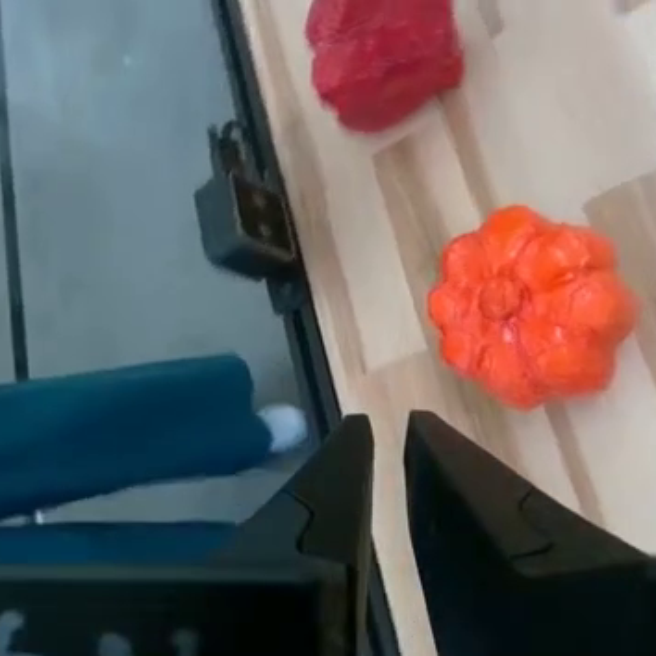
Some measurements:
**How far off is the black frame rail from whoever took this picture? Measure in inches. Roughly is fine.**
about 13 inches

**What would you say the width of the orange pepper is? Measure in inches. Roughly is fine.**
about 3 inches

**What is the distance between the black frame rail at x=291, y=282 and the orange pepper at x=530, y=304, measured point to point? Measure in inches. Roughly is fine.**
about 6 inches

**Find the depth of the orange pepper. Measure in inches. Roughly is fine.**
about 8 inches

